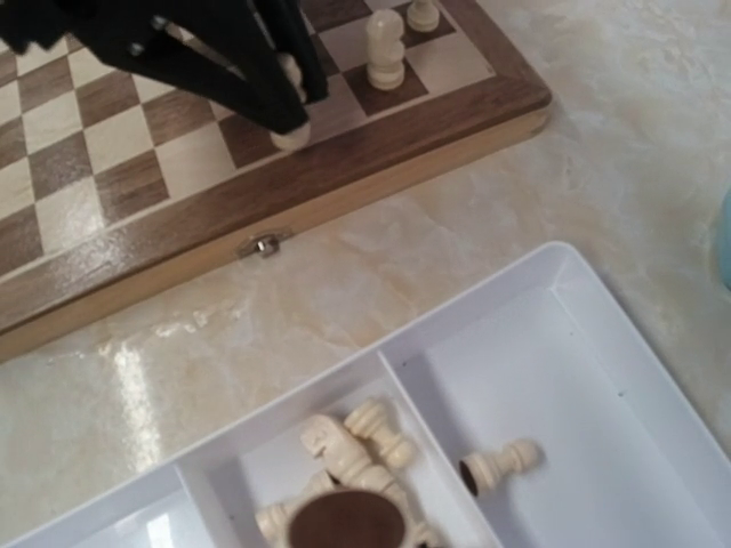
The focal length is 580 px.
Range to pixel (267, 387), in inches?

about 9.1 inches

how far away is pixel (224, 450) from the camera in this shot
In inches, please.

about 7.9 inches

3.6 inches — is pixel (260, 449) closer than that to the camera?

nope

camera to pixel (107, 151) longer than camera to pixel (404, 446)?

yep

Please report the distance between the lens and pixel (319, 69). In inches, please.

about 8.3 inches

